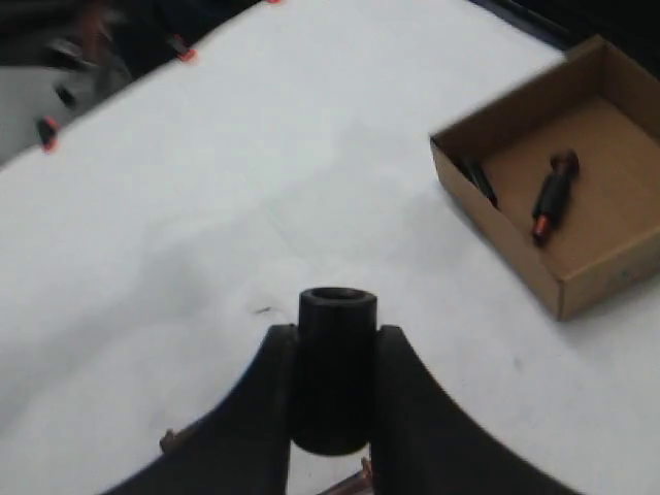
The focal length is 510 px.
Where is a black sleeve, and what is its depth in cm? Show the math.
Pixel: (336, 397)
Edges: (330, 456), (336, 288)
Apparent size = sqrt((336 - 330)^2 + (456 - 288)^2) = 168 px
Real size: about 3.7 cm
Distance = focal length * real size / apparent size = 510 * 3.7 / 168 = 11.2 cm
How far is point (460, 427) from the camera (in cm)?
7.9
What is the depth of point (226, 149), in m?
0.489
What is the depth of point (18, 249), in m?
0.504
